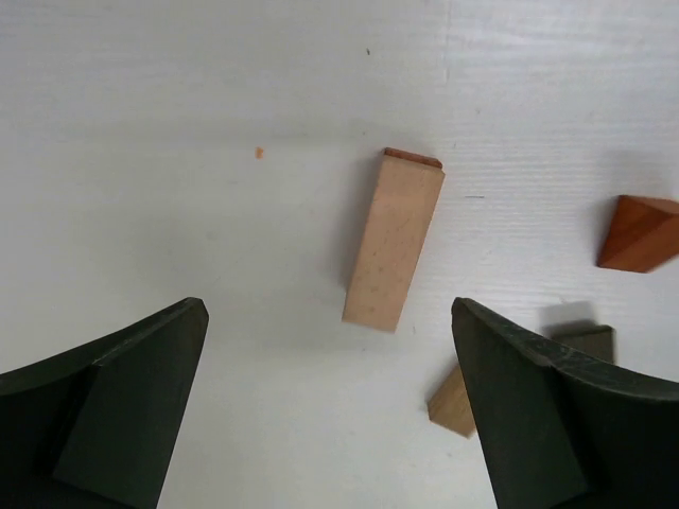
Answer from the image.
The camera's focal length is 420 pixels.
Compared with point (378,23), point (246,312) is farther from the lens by 6 cm.
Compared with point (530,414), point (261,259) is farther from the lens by 16 cm.
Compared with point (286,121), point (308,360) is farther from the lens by 5 cm.
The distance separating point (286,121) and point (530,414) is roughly 18 cm.
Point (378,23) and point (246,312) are 18 cm apart.
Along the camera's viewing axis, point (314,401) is 28 cm out.
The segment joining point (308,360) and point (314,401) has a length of 3 cm.
